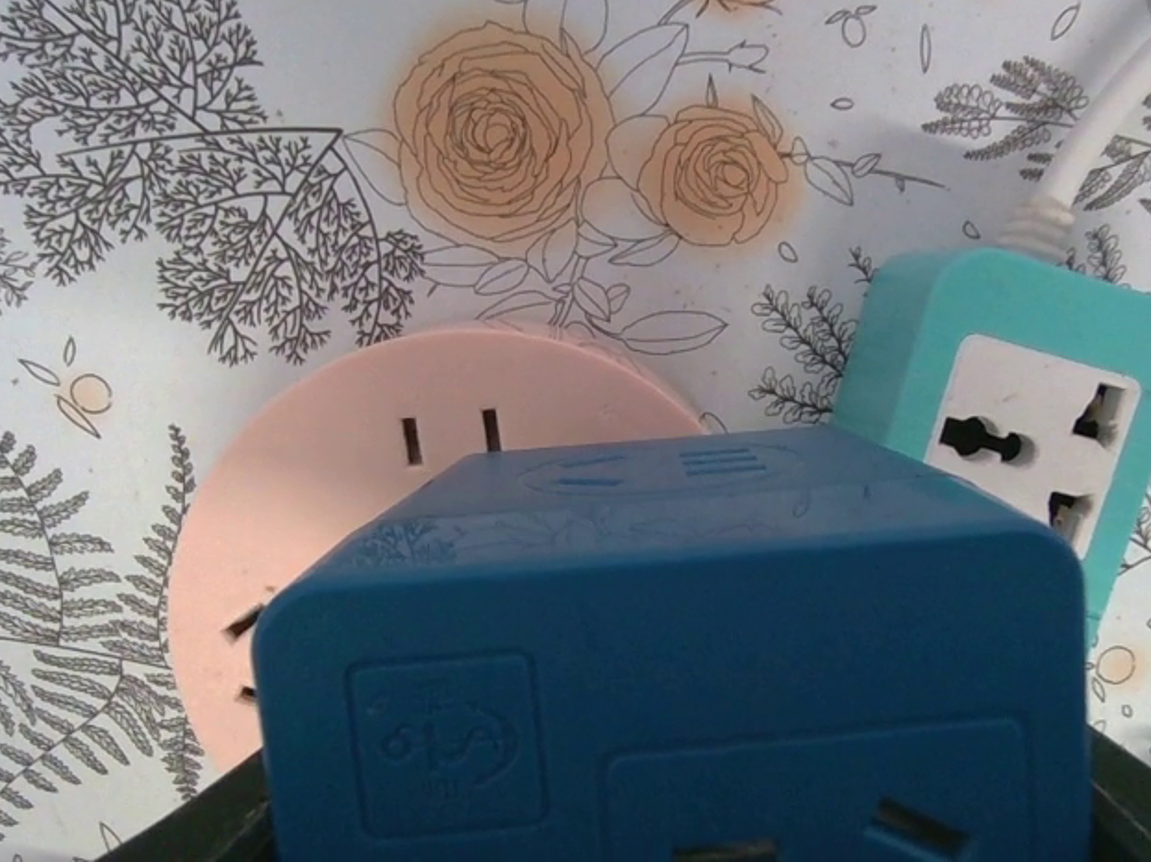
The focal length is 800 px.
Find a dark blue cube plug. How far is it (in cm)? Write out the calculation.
Pixel: (683, 642)
Edges: (254, 643), (1083, 643)
Size in the image = 1083 - 254 = 829 px
Physical size ~ 5.8 cm
Depth = focal length * physical size / size in the image = 800 * 5.8 / 829 = 5.6 cm
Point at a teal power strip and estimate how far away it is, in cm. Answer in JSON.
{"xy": [1018, 370], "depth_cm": 13.3}
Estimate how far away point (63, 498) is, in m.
0.151
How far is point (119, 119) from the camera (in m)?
0.142
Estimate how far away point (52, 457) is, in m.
0.150
